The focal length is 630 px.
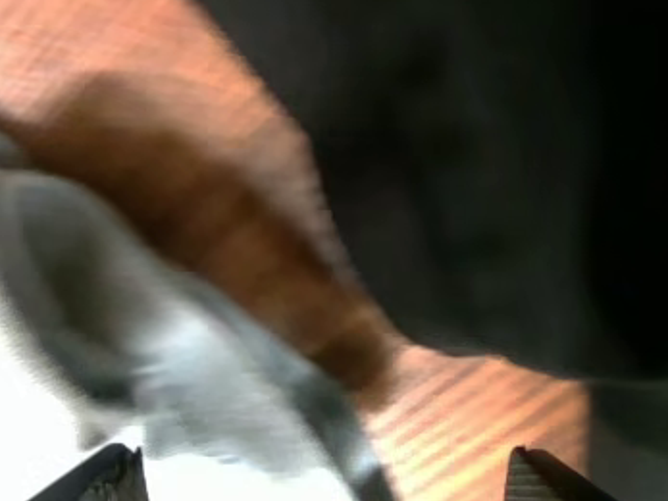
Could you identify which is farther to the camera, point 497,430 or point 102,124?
point 497,430

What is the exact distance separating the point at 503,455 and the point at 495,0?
0.091 meters

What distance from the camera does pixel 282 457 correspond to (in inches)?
4.40

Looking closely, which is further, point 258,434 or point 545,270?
point 258,434

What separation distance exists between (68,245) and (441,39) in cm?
5.8

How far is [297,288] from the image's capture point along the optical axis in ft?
0.341

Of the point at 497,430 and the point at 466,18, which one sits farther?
the point at 497,430

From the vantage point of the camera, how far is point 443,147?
3.17 inches

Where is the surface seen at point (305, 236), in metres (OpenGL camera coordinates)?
(-0.005, 0.002, -0.099)

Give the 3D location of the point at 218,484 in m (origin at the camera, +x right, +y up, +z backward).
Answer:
(-0.021, -0.043, -0.114)

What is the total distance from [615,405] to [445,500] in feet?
0.140

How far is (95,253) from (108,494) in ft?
0.108

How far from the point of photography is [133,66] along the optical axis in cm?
8.4

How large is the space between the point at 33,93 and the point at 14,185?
0.043ft

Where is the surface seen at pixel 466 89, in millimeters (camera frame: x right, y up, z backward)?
(17, 20, -78)

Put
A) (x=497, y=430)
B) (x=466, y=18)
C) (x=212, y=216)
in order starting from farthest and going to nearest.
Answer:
1. (x=497, y=430)
2. (x=212, y=216)
3. (x=466, y=18)

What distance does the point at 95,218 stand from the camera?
0.290 ft

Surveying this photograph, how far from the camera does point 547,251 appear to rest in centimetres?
8.0

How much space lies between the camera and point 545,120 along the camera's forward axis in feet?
0.253

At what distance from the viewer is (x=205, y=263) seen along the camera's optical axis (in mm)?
100

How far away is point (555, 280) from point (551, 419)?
0.177 ft

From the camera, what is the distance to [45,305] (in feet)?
0.296

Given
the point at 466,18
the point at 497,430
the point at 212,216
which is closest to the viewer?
the point at 466,18
